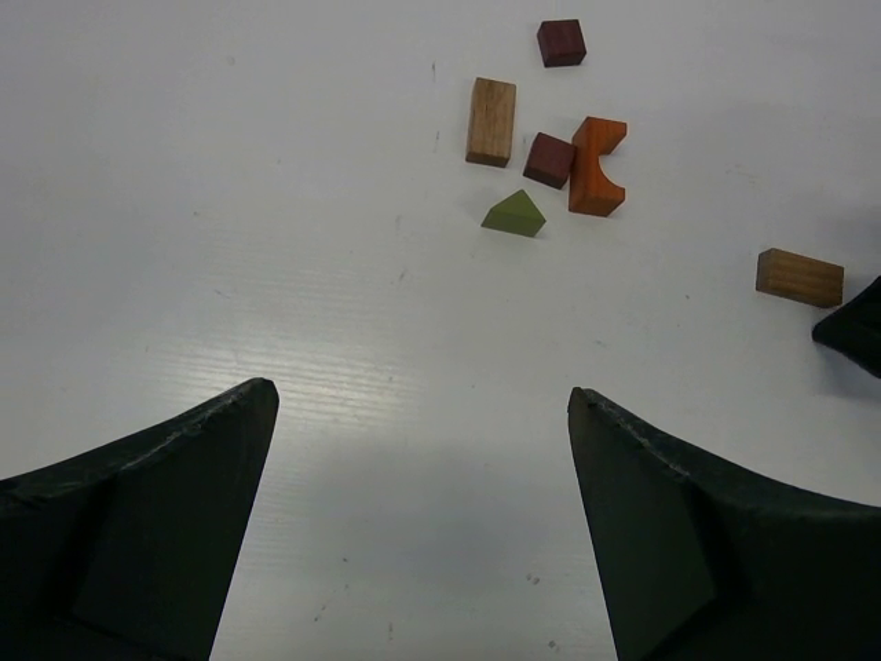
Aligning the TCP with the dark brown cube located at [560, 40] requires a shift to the right.
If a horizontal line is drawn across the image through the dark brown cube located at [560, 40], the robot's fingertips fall below it.
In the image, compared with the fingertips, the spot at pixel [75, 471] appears lower.
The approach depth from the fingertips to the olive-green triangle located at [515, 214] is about 0.202 m.
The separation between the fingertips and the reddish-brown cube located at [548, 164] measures 0.276 m.
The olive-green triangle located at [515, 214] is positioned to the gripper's right.
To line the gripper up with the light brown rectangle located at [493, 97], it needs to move 0.041 m to the right.
